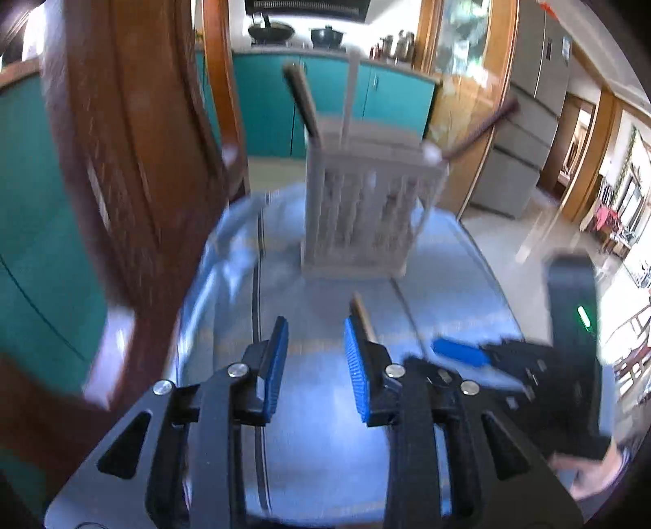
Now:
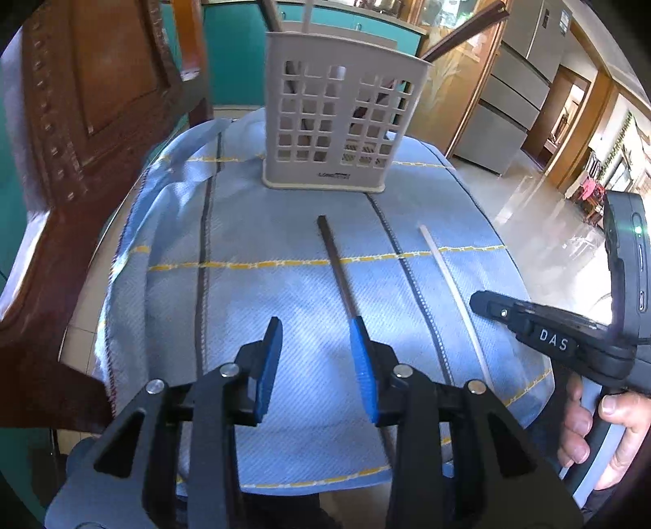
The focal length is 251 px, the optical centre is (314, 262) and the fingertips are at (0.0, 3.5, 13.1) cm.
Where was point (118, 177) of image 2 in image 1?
[185, 276]
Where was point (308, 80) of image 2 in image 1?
[344, 188]
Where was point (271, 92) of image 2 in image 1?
[311, 196]
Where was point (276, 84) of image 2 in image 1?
[316, 190]
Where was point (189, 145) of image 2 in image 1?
[232, 226]
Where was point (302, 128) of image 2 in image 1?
[338, 228]
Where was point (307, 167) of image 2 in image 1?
[341, 259]
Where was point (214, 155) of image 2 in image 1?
[256, 240]
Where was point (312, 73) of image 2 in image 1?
[347, 181]
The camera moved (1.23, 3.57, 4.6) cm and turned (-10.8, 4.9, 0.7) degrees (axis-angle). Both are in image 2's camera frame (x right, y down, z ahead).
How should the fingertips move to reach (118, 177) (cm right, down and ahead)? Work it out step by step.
Same point in image 1: (185, 276)
Lens distortion: too large to triangulate
Depth by eye ≈ 12.1 cm
Right of the camera ≈ -13.0 cm
Down from the camera ≈ -5.7 cm
Offset = (right, down, depth) - fingertips = (-13.0, -5.7, 12.1) - (0.0, 3.5, 13.1) = (-13.0, -9.2, -1.0) cm
Would the fingertips close on that exact spot? no
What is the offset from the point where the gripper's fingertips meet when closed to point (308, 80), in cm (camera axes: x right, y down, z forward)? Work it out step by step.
Same point in image 1: (344, 188)
Lens distortion: too large to triangulate
Depth by eye ≈ 15.7 cm
Right of the camera ≈ -0.5 cm
Down from the camera ≈ -14.2 cm
Offset = (right, down, depth) - fingertips = (-0.5, -14.2, 15.7) - (0.0, 3.5, 13.1) = (-0.5, -17.7, 2.6) cm
Would the fingertips close on that exact spot? no
